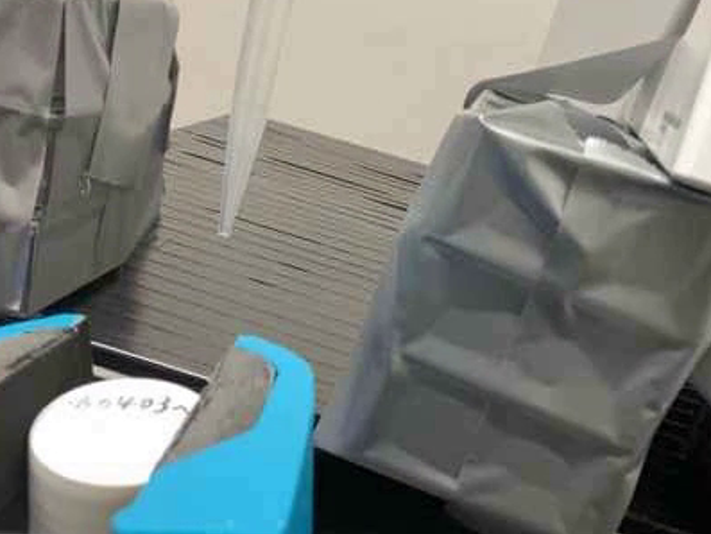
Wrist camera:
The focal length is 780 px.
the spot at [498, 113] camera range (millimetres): 201
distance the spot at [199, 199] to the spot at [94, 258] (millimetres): 164
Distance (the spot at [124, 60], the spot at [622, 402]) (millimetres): 204
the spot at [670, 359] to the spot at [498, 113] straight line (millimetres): 80
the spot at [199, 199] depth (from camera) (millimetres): 468
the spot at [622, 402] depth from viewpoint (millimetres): 212
